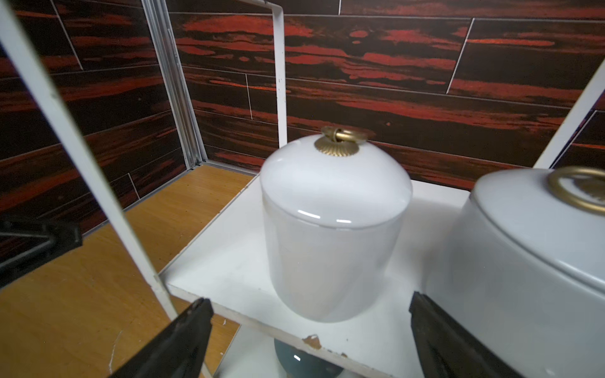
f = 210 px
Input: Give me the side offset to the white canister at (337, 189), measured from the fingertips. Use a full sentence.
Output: Measured sideways from the fingers, the position of the white canister at (337, 189) is 1 cm to the right.
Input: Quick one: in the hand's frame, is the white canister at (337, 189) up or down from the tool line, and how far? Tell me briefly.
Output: It's 5 cm up.
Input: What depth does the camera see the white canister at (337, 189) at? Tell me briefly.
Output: The white canister at (337, 189) sits 8 cm from the camera.
